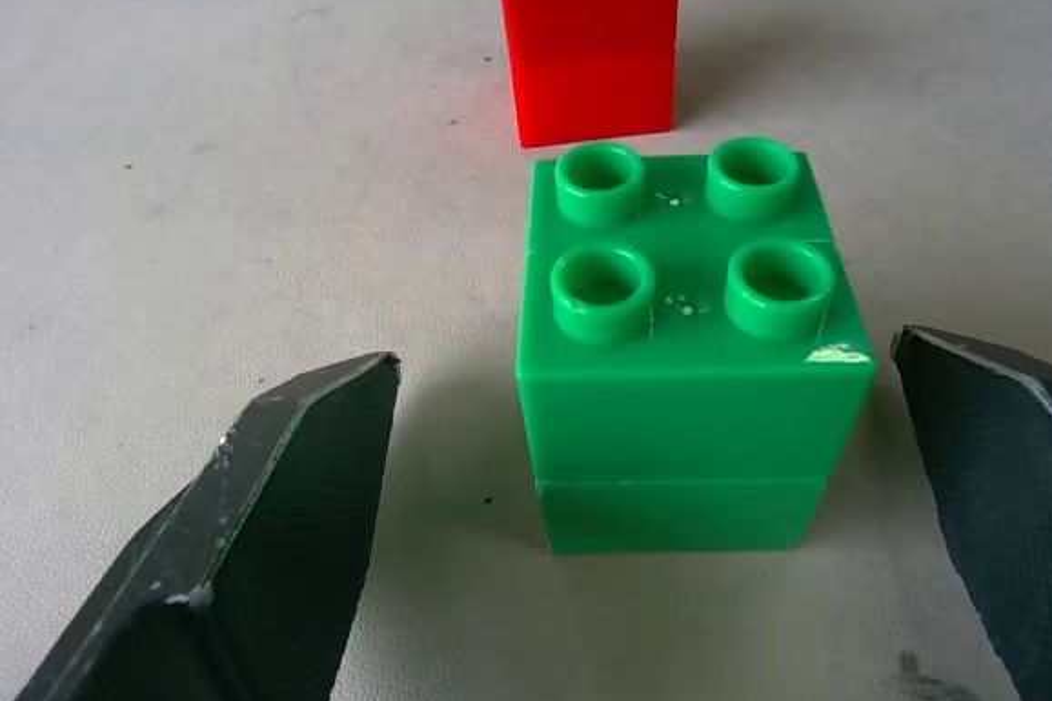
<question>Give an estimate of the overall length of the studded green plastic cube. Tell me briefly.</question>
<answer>I'd say 4.7 centimetres.</answer>
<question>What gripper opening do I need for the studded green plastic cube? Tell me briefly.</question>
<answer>3.3 centimetres</answer>
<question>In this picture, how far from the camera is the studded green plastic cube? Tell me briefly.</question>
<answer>6.5 centimetres from the camera.</answer>
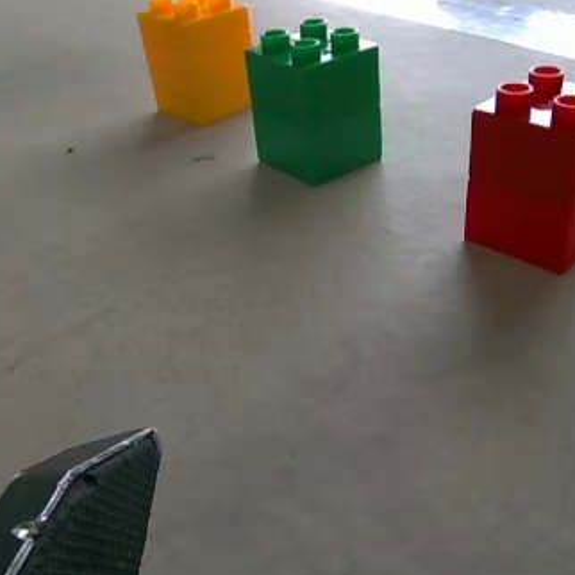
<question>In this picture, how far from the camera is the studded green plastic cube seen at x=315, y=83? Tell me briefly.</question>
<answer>21.8 centimetres from the camera.</answer>
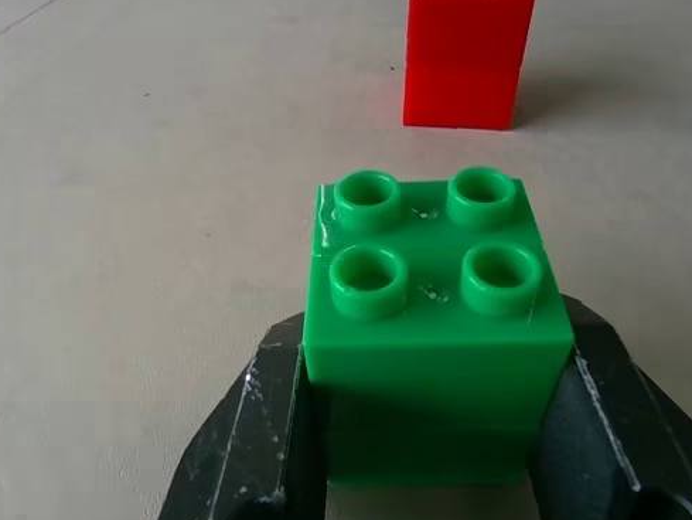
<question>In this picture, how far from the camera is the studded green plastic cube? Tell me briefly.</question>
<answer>6.8 centimetres from the camera.</answer>
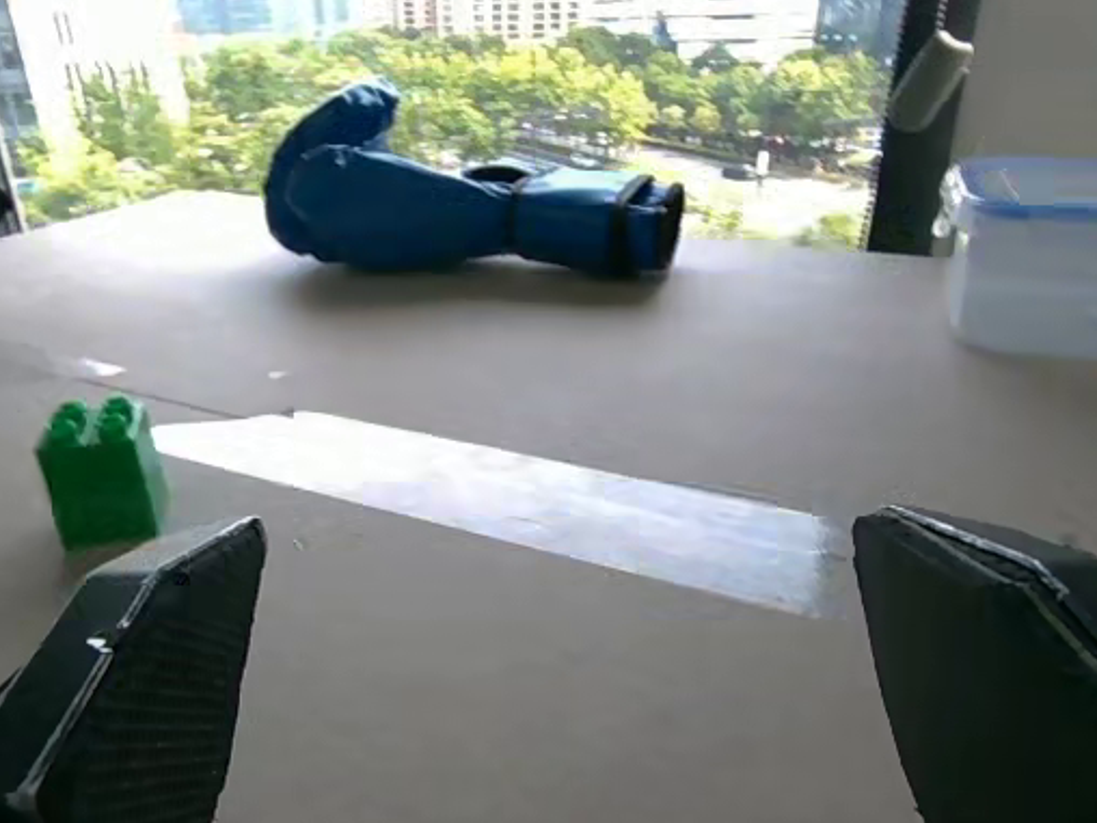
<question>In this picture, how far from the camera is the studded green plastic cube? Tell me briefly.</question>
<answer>27.8 centimetres from the camera.</answer>
